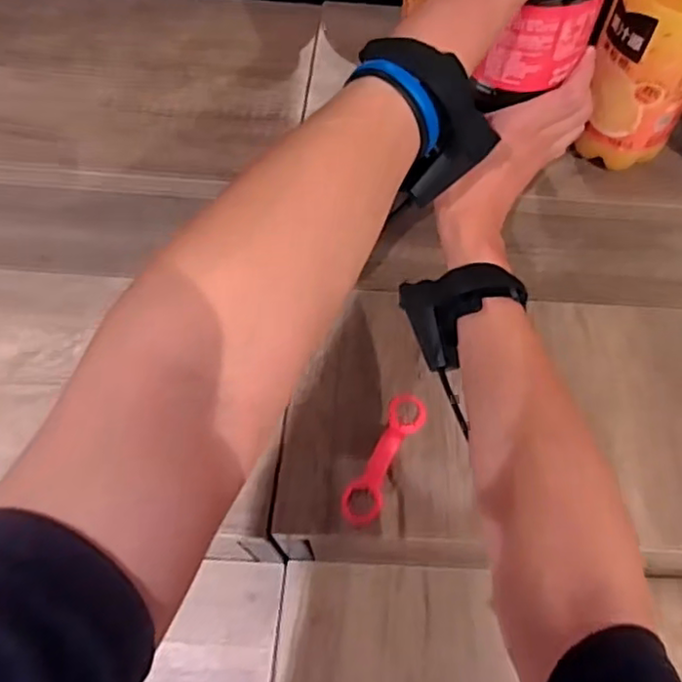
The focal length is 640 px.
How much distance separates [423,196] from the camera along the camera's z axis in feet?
1.201

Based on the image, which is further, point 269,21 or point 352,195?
point 269,21

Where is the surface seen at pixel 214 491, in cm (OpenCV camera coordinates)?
(-4.3, 5.0, 24.8)

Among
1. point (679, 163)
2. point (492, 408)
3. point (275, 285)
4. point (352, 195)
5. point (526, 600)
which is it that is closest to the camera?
point (275, 285)

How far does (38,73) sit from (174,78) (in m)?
0.130

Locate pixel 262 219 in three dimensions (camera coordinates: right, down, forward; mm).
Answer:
(-31, -52, 264)

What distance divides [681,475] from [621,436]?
69mm

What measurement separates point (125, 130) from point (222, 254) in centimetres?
42.3

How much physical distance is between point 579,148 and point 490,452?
1.096ft

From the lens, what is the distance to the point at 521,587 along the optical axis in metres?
0.366

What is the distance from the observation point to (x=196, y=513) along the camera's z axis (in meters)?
0.241

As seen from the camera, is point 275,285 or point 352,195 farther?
point 352,195

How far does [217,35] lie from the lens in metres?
0.662

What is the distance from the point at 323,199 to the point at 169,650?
0.725 metres

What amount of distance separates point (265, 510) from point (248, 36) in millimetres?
490

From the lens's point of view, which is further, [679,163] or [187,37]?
[187,37]

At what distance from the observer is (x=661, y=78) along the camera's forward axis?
0.467 m

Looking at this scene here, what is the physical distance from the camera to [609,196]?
578mm

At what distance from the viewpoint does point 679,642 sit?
31.80 inches

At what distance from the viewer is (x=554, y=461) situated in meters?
0.380

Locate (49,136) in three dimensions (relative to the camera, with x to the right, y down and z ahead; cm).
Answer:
(-26.9, -19.7, 60.5)

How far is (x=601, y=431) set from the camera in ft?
2.259

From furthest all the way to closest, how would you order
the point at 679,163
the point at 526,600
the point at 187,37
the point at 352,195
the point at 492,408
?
the point at 187,37 > the point at 679,163 > the point at 492,408 > the point at 526,600 > the point at 352,195
